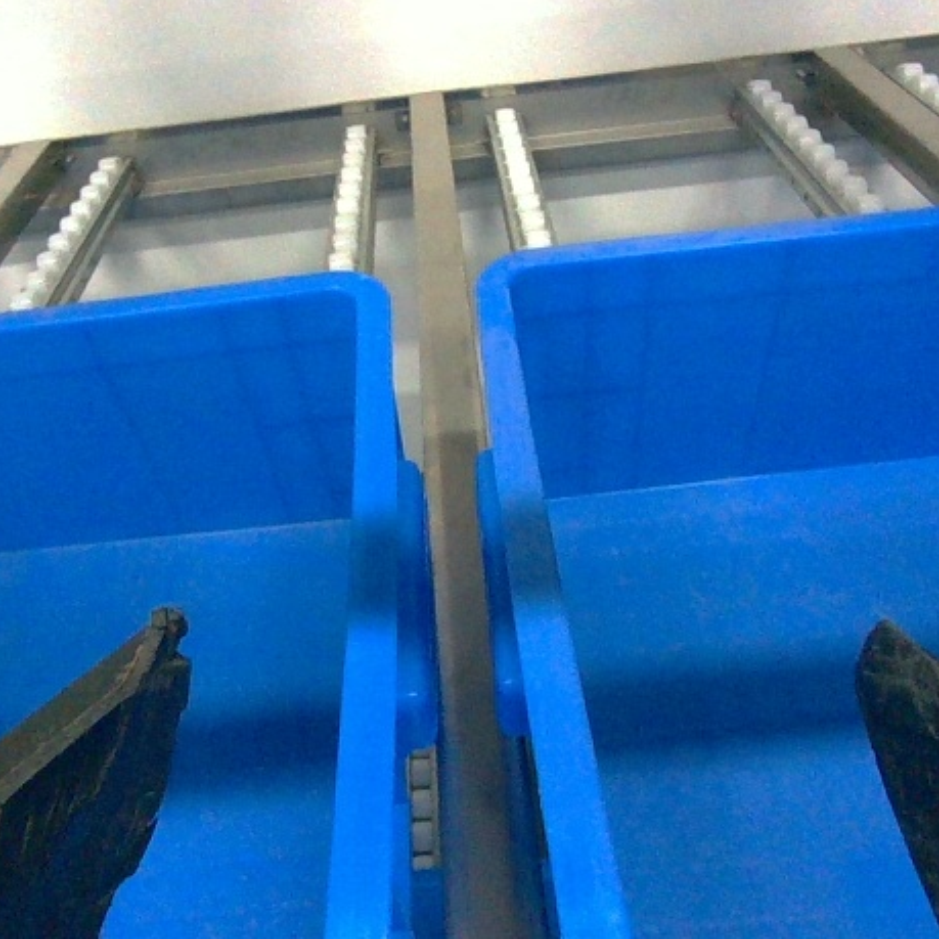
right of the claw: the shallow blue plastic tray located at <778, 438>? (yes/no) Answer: Yes
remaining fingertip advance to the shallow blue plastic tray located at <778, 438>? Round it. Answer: Roughly 33 centimetres
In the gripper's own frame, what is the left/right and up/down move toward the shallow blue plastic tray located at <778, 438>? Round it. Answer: 17 centimetres right, then 14 centimetres down
